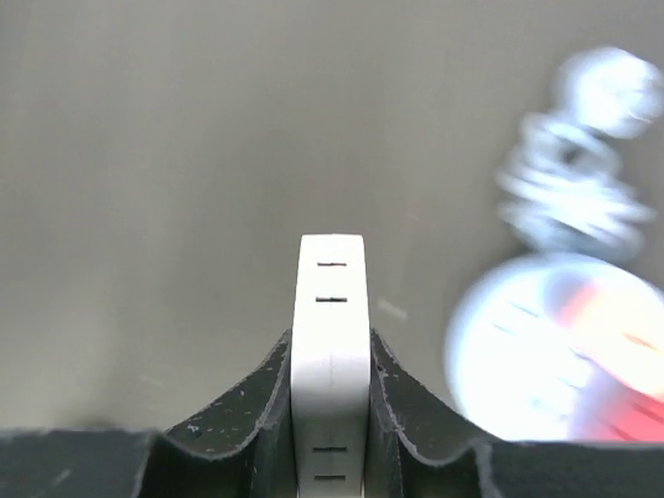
How far back from the lens is the surface at (387, 235)? Round it.
Answer: Around 27 cm
How far are the surface at (262, 354) and the surface at (387, 235) from each other? Round it.
Answer: Around 10 cm
Along the viewing direction, how far away is the surface at (382, 379)? Round it.
Answer: Around 10 cm
